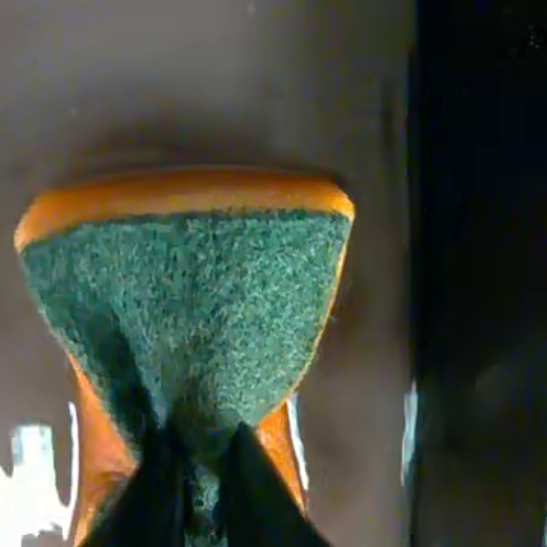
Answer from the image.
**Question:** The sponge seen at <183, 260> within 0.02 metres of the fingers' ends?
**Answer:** No

